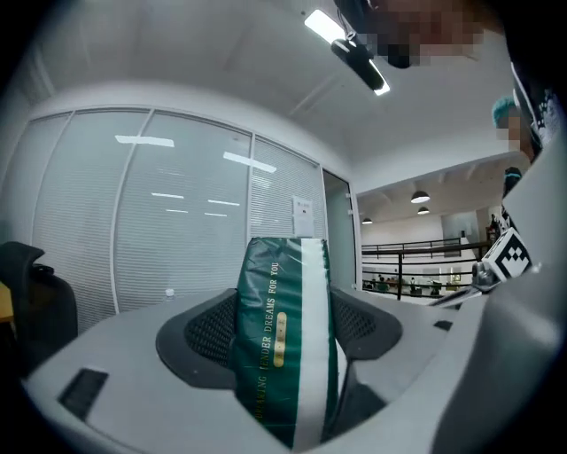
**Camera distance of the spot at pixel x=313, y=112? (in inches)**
77.0 in.

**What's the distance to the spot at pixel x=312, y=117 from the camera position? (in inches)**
79.7 in.

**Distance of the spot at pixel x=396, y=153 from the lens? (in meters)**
1.787 m.

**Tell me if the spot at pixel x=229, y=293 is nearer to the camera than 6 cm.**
No.

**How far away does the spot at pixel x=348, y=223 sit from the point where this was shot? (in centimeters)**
235.8 cm.

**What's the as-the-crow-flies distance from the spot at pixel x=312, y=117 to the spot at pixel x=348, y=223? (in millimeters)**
2094 mm.

